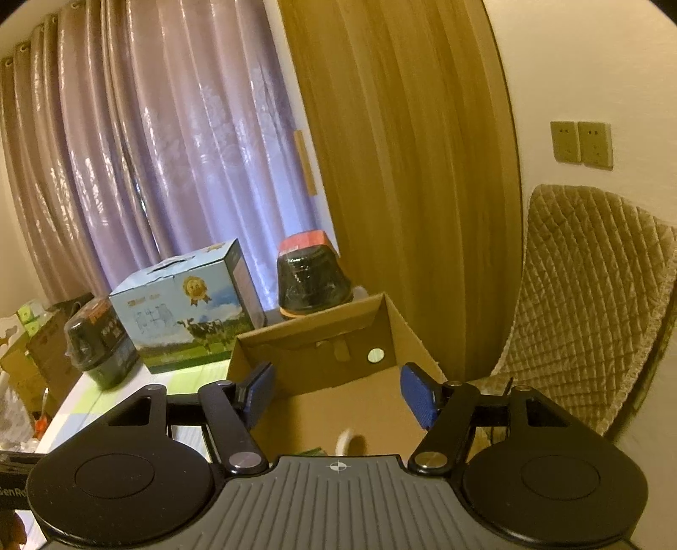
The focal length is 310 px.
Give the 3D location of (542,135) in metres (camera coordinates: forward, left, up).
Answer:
(0.540, -0.463, 0.356)

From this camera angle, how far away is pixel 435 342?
85.5 cm

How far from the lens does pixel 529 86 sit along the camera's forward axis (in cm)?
50.7

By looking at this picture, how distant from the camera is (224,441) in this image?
6.3 cm

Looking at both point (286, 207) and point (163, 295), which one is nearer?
point (163, 295)

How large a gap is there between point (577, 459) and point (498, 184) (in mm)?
791

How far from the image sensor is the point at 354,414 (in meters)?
0.412

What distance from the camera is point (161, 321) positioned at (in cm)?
54.3

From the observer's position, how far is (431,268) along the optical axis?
753 millimetres

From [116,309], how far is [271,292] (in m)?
0.995

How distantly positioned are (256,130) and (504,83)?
1.047 metres

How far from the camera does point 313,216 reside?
1.447 metres

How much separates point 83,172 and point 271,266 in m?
1.165

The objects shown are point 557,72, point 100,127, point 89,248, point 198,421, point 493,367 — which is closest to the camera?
point 198,421

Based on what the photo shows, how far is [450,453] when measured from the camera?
2.34 inches

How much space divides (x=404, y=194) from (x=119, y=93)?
145.1 cm

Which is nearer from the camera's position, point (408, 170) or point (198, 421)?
point (198, 421)

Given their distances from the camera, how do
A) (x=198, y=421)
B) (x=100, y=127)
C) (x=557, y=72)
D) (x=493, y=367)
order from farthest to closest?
(x=100, y=127) > (x=493, y=367) > (x=557, y=72) > (x=198, y=421)

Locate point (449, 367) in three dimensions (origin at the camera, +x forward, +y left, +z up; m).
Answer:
(0.903, -0.341, -0.224)

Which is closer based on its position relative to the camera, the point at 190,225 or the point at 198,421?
the point at 198,421

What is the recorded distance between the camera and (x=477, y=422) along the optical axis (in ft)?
0.269

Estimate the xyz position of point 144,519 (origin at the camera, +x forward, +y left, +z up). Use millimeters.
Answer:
(35, 32, -37)

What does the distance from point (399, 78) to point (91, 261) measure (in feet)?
5.465
